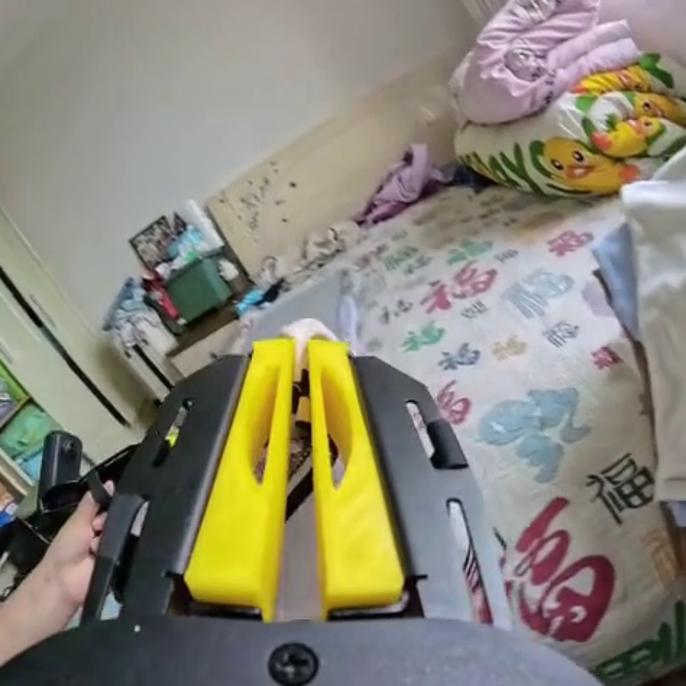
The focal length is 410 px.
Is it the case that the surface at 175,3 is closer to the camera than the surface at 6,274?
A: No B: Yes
B
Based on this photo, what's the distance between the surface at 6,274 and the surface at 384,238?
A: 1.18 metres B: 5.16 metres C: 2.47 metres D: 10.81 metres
C
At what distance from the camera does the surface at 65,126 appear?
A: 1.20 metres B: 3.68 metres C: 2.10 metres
C
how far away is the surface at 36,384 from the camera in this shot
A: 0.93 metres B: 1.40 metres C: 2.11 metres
C
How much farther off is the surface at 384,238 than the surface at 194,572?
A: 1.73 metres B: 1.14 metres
A
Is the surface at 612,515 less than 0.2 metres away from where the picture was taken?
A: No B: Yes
A
